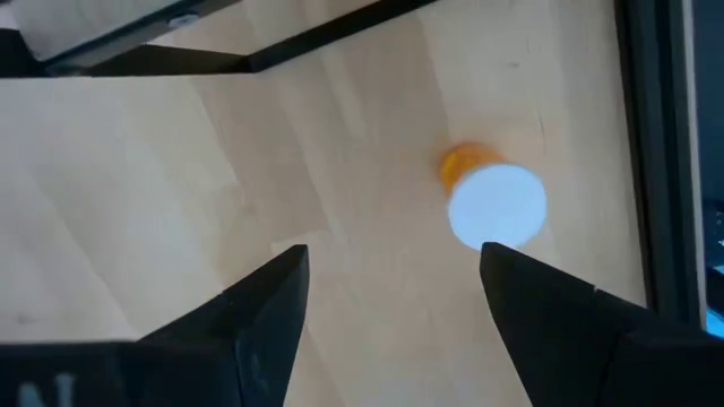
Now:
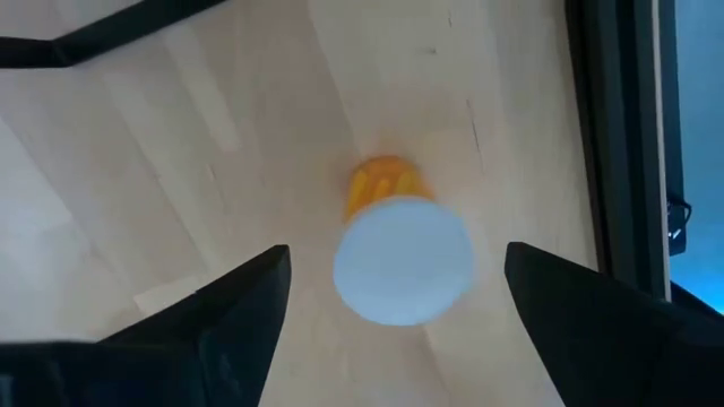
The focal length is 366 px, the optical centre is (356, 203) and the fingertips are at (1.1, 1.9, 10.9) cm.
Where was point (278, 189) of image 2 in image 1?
[388, 165]
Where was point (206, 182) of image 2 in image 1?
[337, 159]
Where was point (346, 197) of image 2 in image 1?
[438, 172]
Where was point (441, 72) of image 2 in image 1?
[520, 81]
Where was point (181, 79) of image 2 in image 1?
[330, 84]
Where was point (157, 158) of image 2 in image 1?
[305, 141]
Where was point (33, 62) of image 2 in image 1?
[237, 70]
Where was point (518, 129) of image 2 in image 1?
[577, 124]
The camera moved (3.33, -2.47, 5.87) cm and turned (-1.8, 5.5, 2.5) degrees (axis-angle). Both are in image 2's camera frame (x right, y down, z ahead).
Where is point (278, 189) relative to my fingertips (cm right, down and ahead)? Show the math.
Same point in image 1: (388, 165)
Lens distortion: small
Without the rotation = (388, 165) rotated by (1.8, -5.5, -2.5) degrees = (351, 153)
Disparity in x = 351 - 278 = 73 px
Pixels from centre = 351 - 356 = -5 px
Depth = (focal length * move right - pixels from centre * move ahead) / disparity = (366 * 3.33 - (-5) * 5.87) / 73 = (1218.78 - (-29.35)) / 73 = 1248.13 / 73 = 17.1 cm
Right of the camera = (x - centre x) * depth / focal length = (278 - 356) * 17.1 / 366 = -3.6 cm
Down from the camera = (y - centre y) * depth / focal length = (189 - 203) * 17.1 / 366 = -0.7 cm
Offset = (right, down, depth) - fingertips = (-3.6, -0.7, 17.1) - (1.1, 1.9, 10.9) = (-4.7, -2.6, 6.2) cm
Between the fingers? no
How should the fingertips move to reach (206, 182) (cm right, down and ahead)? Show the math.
Same point in image 1: (337, 159)
Lens distortion: small
Without the rotation = (337, 159) rotated by (1.8, -5.5, -2.5) degrees = (299, 148)
Disparity in x = 299 - 206 = 93 px
Pixels from centre = 299 - 356 = -57 px
Depth = (focal length * move right - pixels from centre * move ahead) / disparity = (366 * 3.33 - (-57) * 5.87) / 93 = (1218.78 - (-334.59)) / 93 = 1553.37 / 93 = 16.7 cm
Right of the camera = (x - centre x) * depth / focal length = (206 - 356) * 16.7 / 366 = -6.8 cm
Down from the camera = (y - centre y) * depth / focal length = (182 - 203) * 16.7 / 366 = -1.0 cm
Offset = (right, down, depth) - fingertips = (-6.8, -1.0, 16.7) - (1.1, 1.9, 10.9) = (-7.9, -2.9, 5.8) cm
Between the fingers? no
